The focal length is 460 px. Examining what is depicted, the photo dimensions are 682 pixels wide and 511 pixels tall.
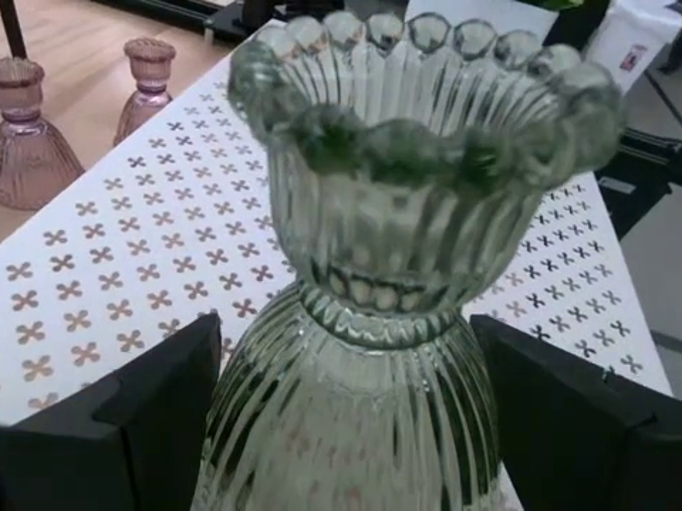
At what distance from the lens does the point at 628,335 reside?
177 millimetres

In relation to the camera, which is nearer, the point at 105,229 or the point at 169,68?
the point at 105,229

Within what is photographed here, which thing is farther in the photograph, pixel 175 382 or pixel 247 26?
pixel 247 26

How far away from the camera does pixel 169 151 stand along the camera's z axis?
192 mm

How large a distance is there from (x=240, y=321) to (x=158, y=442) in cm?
7.6

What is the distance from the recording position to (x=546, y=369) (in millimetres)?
78

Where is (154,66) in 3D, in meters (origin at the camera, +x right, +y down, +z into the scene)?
(-0.148, -0.149, 0.352)

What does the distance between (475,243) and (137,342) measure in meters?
0.101

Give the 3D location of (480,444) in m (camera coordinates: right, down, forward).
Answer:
(0.025, 0.035, 0.086)

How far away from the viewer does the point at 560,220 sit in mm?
224

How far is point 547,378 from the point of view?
0.251ft

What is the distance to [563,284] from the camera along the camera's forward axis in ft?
0.627

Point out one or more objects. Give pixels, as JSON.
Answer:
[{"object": "olive-green glass holder", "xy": [395, 213]}]

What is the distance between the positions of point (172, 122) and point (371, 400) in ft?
0.569

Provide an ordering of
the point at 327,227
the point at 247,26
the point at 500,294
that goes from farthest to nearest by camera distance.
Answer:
1. the point at 247,26
2. the point at 500,294
3. the point at 327,227

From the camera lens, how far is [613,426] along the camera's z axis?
0.064 m

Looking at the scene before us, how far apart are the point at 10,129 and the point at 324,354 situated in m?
0.335

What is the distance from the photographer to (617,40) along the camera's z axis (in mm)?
3332
